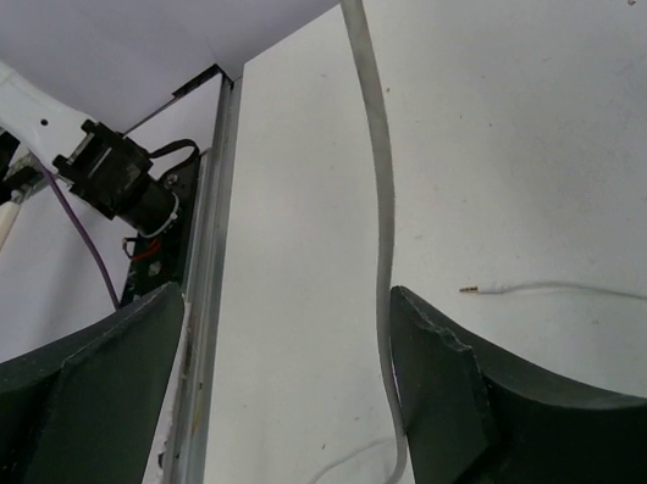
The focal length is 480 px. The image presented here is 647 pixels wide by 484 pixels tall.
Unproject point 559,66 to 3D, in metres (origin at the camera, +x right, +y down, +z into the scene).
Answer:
(0.195, -0.145, 0.401)

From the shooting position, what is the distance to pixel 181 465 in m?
0.384

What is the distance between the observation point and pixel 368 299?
374mm

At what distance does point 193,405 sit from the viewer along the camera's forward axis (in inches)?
16.34

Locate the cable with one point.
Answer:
[377, 163]

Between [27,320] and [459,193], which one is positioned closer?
[459,193]

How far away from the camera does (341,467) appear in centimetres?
31.2

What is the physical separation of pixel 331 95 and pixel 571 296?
1.201 ft

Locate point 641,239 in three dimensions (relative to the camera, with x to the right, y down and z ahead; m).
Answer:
(0.191, -0.001, 0.292)

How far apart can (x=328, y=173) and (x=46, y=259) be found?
53.7 centimetres

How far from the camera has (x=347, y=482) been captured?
0.304 m

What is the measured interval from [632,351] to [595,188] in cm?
11.5

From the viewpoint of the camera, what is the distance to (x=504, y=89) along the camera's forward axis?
1.377 ft

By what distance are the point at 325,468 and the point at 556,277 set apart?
0.195 metres

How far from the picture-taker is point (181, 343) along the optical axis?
1.524ft

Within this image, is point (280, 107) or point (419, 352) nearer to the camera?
point (419, 352)

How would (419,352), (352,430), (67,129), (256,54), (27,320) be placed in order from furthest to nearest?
1. (256,54)
2. (27,320)
3. (67,129)
4. (352,430)
5. (419,352)

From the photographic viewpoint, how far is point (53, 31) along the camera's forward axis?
0.711 metres
